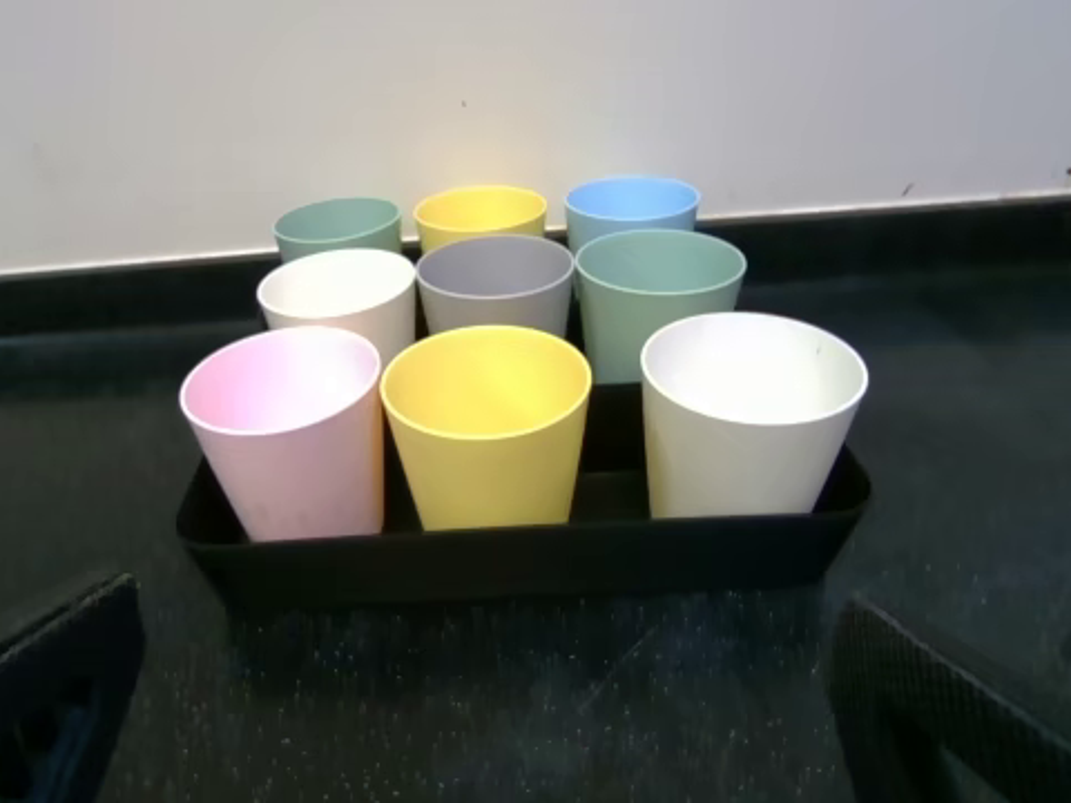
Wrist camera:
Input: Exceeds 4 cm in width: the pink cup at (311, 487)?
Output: yes
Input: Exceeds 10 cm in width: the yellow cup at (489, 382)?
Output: no
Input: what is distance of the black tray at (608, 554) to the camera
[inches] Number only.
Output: 11.8
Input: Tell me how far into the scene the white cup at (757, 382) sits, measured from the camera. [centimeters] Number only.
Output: 32.9
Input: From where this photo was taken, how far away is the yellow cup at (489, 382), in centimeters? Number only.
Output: 34.8
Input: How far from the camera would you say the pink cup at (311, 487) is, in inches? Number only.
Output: 11.4
